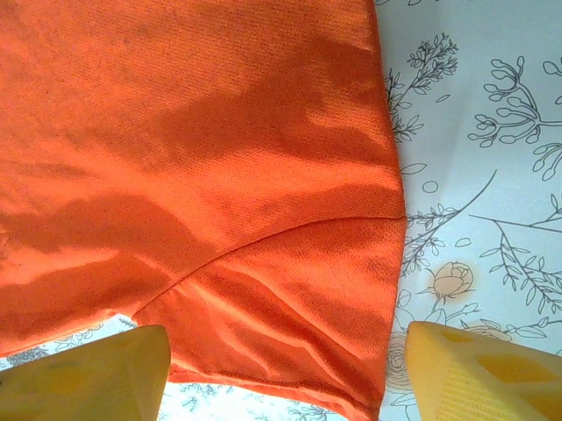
How far apart sideways are the gripper tips and the wrinkly orange-red t-shirt near (x=199, y=174), and in what direction (cm)? Just the number. Count left as positive.
4.5

fingertips to the wrinkly orange-red t-shirt near (x=199, y=174), forward component along the gripper's axis only (cm)? Just the number.
10.6

Looking through the wrist camera, do I go up or down to face the wrinkly orange-red t-shirt near (x=199, y=174) head-on?
up

